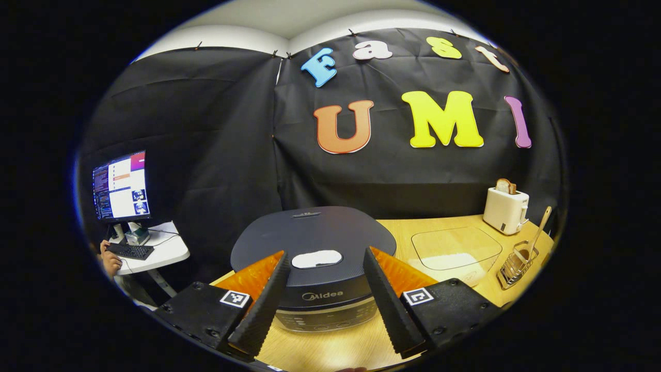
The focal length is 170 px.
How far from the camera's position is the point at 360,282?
0.12m

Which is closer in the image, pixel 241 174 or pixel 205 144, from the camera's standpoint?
pixel 205 144

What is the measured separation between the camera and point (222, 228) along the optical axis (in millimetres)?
704

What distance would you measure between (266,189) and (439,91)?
1.05 m

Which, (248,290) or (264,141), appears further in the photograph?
(264,141)

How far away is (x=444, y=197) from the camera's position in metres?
0.56

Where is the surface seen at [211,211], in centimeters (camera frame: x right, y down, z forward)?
(-59.2, 13.7, 66.4)

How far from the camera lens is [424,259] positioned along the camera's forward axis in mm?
338

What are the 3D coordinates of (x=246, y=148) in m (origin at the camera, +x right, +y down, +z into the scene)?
(-0.449, -0.240, 0.784)

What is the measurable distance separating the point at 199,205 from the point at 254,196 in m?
0.32

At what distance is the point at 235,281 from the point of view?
79 mm

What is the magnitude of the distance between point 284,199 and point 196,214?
51.6 centimetres

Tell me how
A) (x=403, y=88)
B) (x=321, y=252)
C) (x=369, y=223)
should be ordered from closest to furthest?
1. (x=321, y=252)
2. (x=369, y=223)
3. (x=403, y=88)

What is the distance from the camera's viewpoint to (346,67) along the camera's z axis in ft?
2.14

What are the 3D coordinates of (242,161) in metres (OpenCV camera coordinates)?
(-0.460, -0.152, 0.777)

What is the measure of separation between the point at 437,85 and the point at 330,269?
801 millimetres

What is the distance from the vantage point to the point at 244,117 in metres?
0.75

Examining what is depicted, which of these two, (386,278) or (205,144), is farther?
(205,144)

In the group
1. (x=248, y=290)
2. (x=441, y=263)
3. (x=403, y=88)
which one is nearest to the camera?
(x=248, y=290)

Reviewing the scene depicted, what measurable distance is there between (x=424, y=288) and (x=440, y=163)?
64.0cm

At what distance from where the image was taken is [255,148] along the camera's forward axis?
82.7cm

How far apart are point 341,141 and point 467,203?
0.66m

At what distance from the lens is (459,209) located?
1.776 feet
